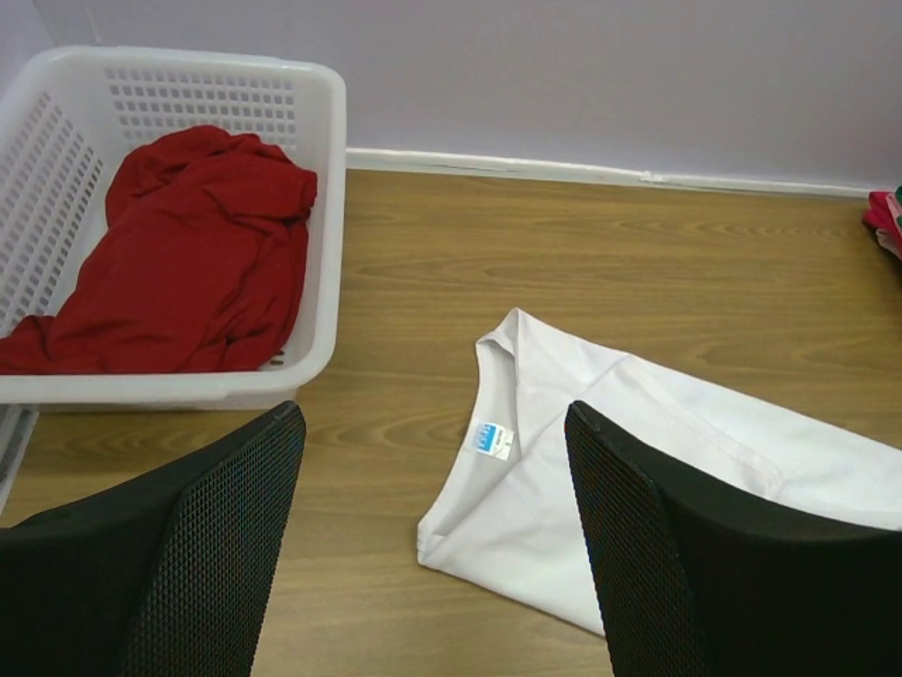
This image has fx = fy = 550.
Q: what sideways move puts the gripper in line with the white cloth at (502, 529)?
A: right by 40 mm
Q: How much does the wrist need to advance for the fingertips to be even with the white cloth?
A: 67 mm
